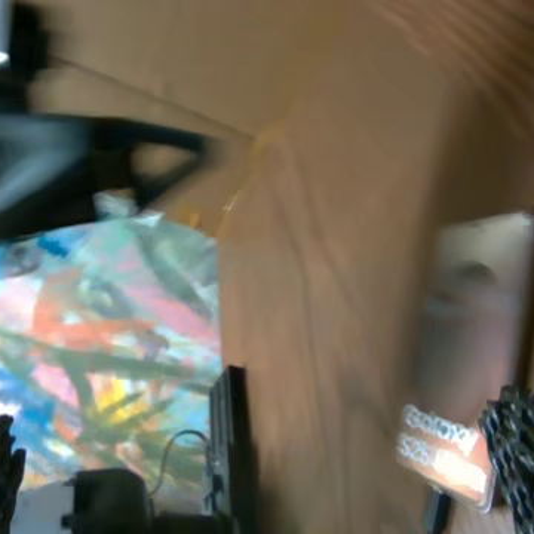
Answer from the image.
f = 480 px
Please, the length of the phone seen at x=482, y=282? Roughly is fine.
approx. 0.16 m
